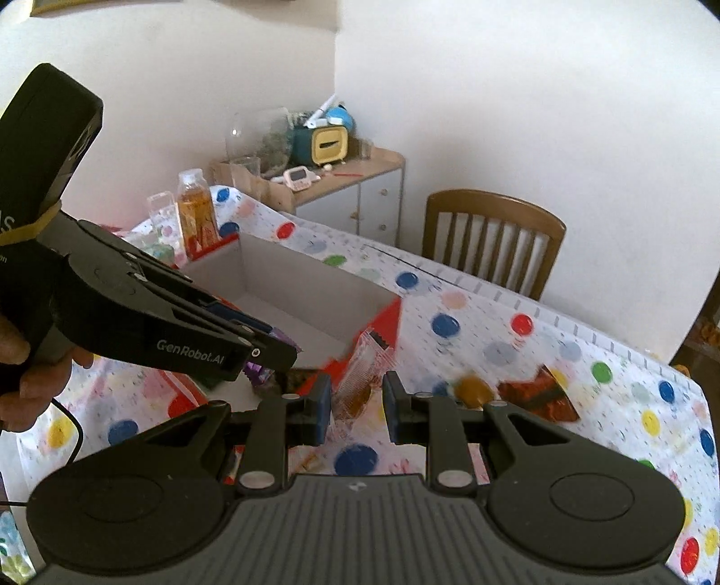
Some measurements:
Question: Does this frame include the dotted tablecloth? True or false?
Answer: True

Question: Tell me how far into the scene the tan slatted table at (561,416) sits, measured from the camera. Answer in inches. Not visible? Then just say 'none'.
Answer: none

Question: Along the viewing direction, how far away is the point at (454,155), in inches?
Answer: About 41.2 inches

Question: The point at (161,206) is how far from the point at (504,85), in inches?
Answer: About 39.6 inches

